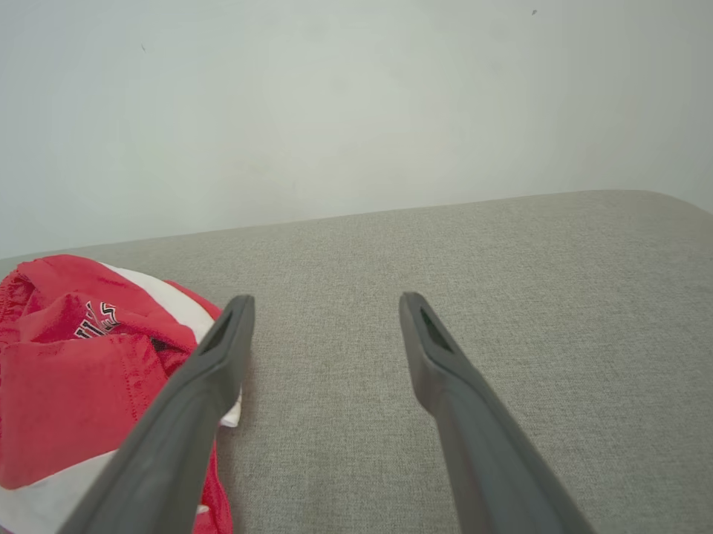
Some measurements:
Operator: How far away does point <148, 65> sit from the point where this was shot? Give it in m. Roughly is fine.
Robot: 0.54 m
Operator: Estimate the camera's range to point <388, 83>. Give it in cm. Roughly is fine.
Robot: 55 cm
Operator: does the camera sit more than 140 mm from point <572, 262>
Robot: yep
